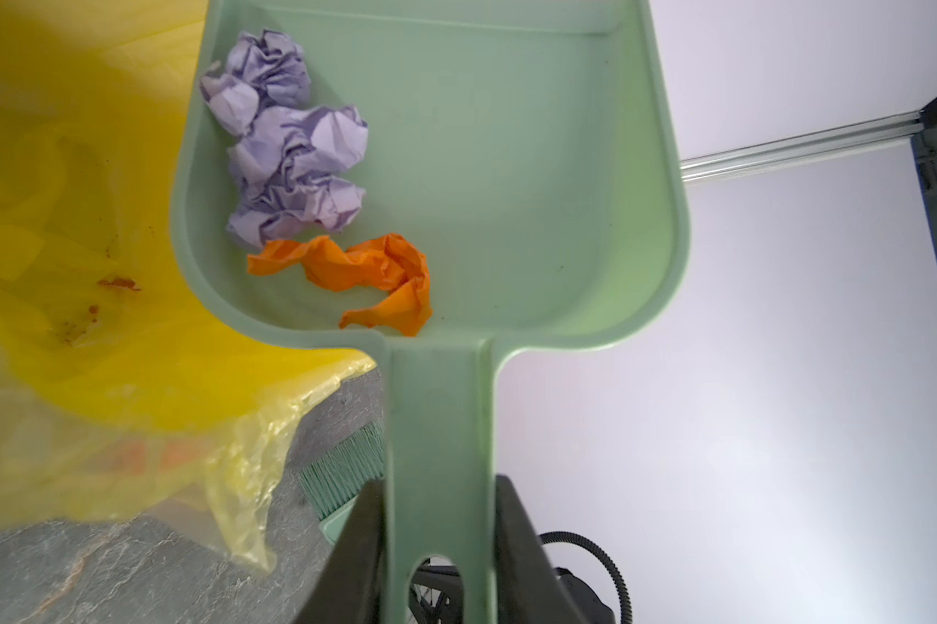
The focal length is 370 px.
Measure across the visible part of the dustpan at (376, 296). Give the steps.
Actual size ~ 11.7 cm
Endpoints: (195, 292), (664, 304)
Apparent size = sqrt((664 - 195)**2 + (304 - 292)**2) = 469 px
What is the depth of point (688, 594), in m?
0.674
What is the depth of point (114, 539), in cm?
29.3
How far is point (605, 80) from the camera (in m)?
0.137
